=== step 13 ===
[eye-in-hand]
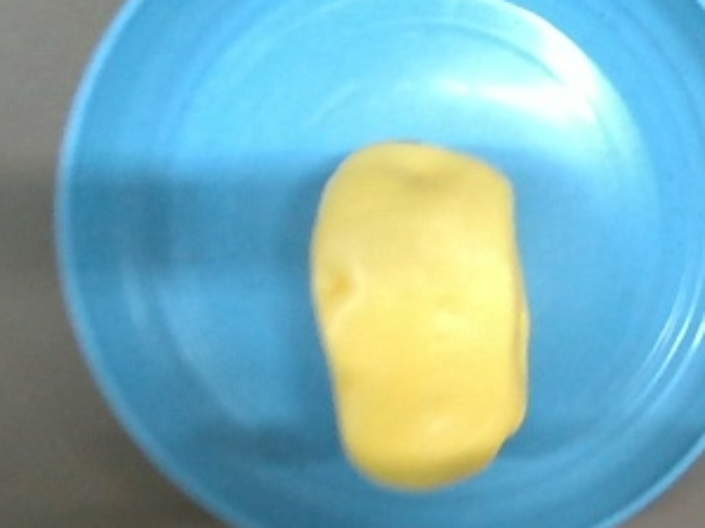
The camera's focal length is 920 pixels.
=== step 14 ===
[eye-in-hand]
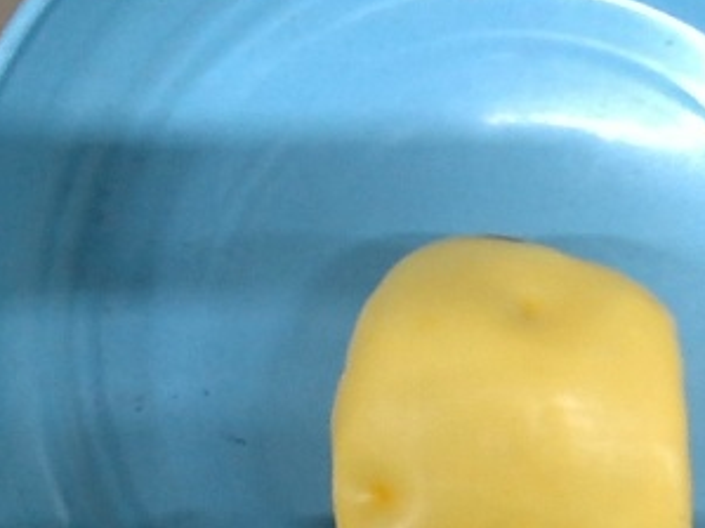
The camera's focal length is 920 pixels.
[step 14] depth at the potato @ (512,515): 122 mm
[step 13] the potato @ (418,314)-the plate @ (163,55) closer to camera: The potato
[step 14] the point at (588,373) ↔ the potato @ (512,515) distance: 22 mm
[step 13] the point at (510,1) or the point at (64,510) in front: The point at (510,1)
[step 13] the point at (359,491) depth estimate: 273 mm
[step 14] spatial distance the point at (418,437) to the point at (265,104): 68 mm
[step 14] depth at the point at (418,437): 125 mm
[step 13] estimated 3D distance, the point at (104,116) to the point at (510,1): 115 mm
